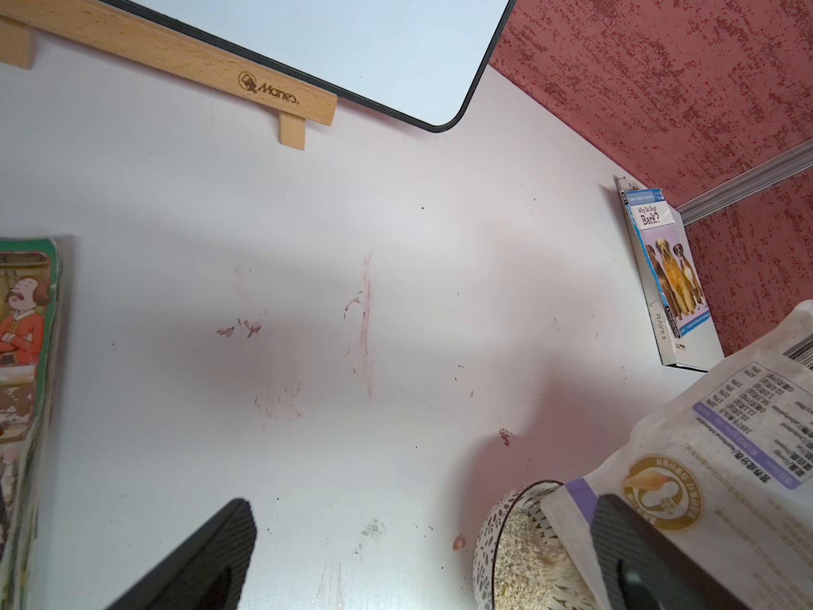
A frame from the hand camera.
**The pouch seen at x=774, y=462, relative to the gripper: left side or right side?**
Right.

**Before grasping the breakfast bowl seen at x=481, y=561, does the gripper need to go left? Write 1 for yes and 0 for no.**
0

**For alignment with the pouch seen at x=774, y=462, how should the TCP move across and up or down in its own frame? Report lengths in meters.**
0.188 m to the right; 0.064 m down.

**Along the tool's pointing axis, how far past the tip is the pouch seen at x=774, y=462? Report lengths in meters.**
About 0.072 m.

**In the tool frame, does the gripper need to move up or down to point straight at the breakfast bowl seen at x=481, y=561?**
Down.

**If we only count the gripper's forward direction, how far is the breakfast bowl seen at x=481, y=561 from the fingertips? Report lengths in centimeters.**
About 7.5 cm.

